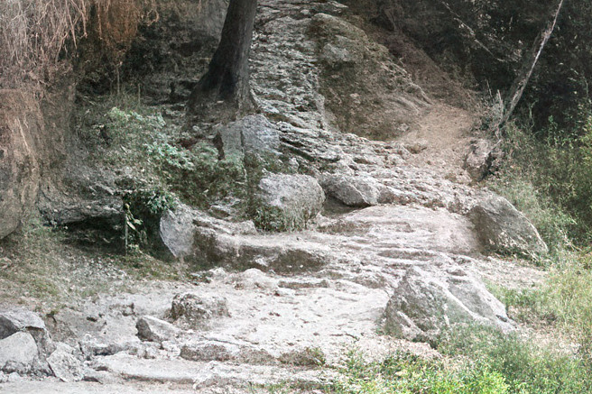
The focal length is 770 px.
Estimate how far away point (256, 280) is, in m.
6.87
